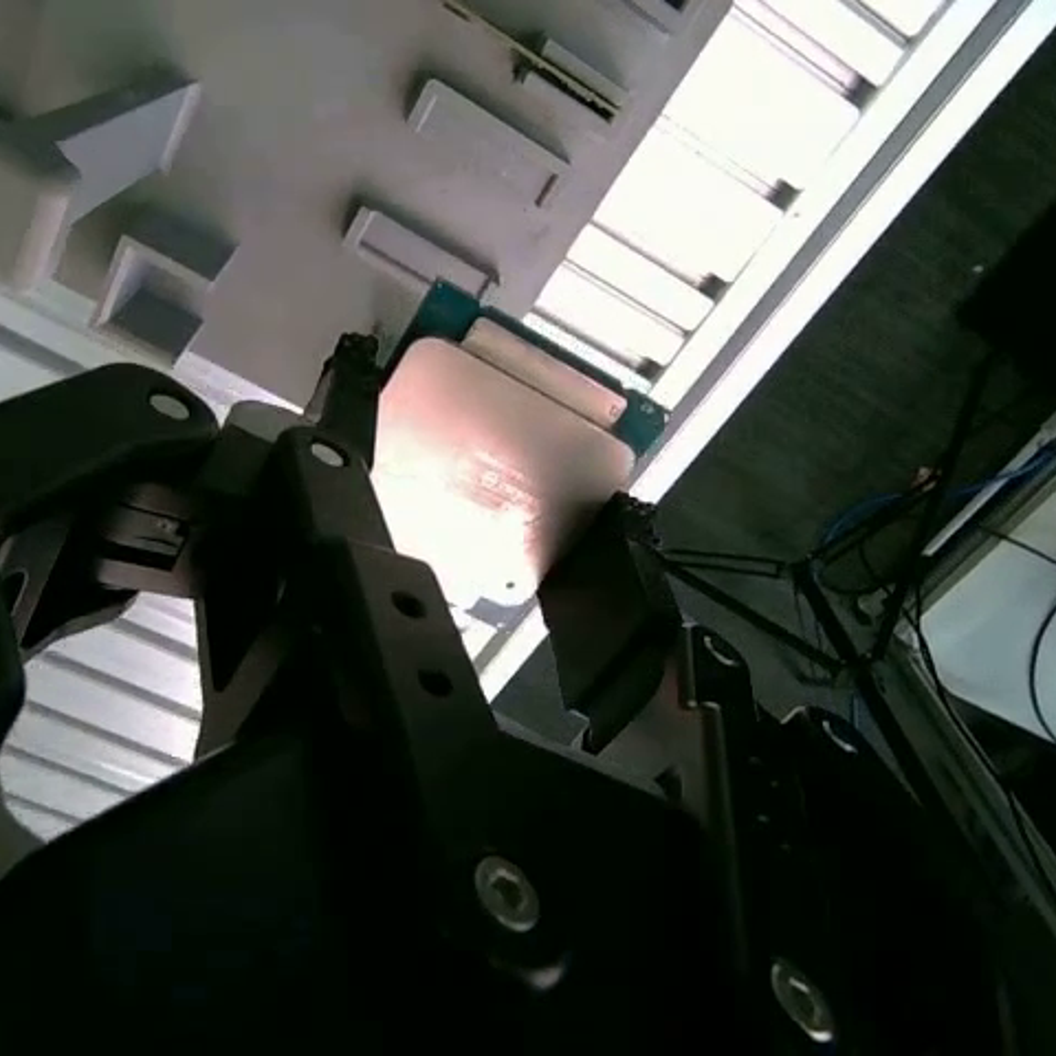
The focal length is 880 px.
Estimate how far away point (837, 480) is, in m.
1.343
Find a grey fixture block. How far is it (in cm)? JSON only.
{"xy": [498, 152], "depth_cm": 29.6}
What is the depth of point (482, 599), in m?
0.156
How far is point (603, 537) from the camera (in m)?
0.144
